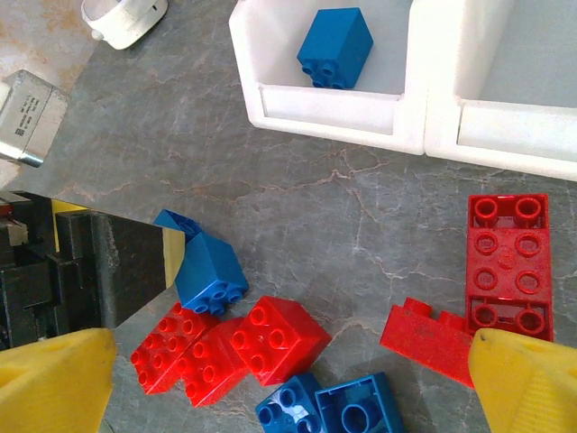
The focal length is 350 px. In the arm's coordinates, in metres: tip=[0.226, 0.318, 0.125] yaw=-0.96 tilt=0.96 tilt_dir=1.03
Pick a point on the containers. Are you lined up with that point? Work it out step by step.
Containers: at (325, 113)
Where the gripper would land if lowered straight down: (381, 350)
Gap right in the image ≈ -0.017 m
Gap up in the image ≈ 0.127 m
Image right, in the arm's axes = (cos(yaw), sin(yaw)) = (cos(-0.96), sin(-0.96)) = (0.574, -0.819)
Image up, in the arm's axes = (-sin(yaw), cos(yaw)) = (0.819, 0.574)
Move = gap right × image right + gap up × image up = -0.017 × (0.574, -0.819) + 0.127 × (0.819, 0.574) = (0.094, 0.087) m
Goal = tip + move = (0.226, 0.318) + (0.094, 0.087) = (0.320, 0.405) m
Distance to move = √(0.094² + 0.087²) = 0.128 m
Lined up (within 0.02 m)? 0.128 ≥ 0.02, so no
